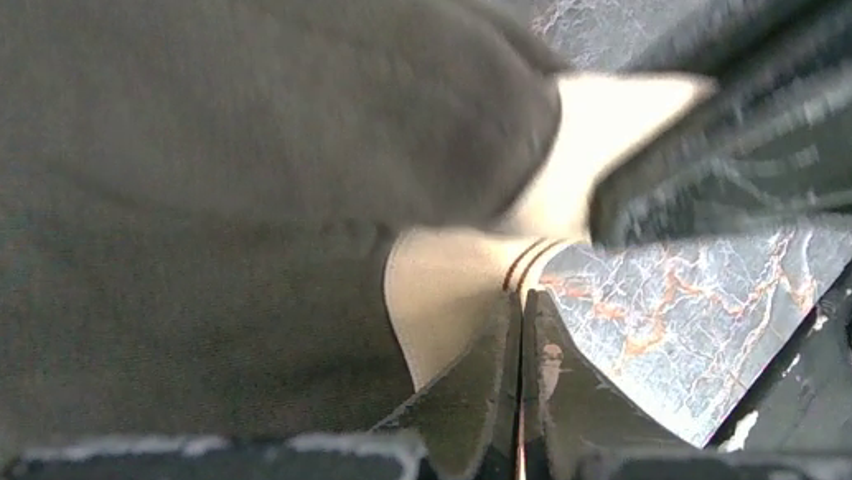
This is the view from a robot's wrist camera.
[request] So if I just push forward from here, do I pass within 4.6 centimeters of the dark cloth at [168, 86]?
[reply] No
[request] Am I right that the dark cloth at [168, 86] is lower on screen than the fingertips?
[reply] No
